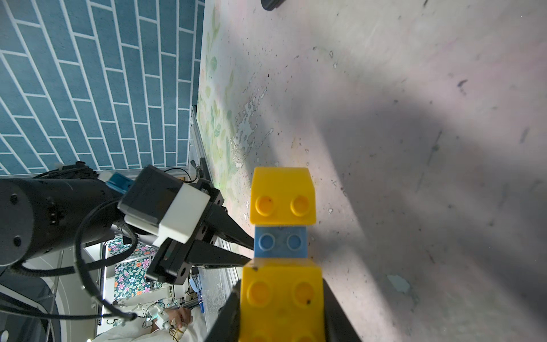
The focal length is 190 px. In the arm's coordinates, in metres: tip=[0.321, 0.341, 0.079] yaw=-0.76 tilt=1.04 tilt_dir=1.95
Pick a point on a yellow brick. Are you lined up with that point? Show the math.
Yellow brick: pixel (281, 284)
Going straight down, the gripper lands at: (362, 252)
Offset right in the picture ≈ 0.018 m, ignoring height (the point only appears left of the landing spot because of the viewpoint)
Offset up in the picture ≈ 0.014 m, ignoring height (the point only appears below the landing spot because of the viewpoint)
Picture right, in the arm's axes = (cos(yaw), sin(yaw)) = (cos(-0.76), sin(-0.76)) = (0.725, -0.689)
Picture up, in the arm's axes = (-sin(yaw), cos(yaw)) = (0.689, 0.725)
Move = offset right × picture right + offset up × picture up = 0.018 × (0.725, -0.689) + 0.014 × (0.689, 0.725) = (0.023, -0.002) m
Goal = tip + move = (0.321, 0.341) + (0.023, -0.002) = (0.344, 0.339) m
Length of the move = √(0.023² + (-0.002)²) = 0.023 m
Lined up (within 0.02 m)? 0.023 ≥ 0.02, so no
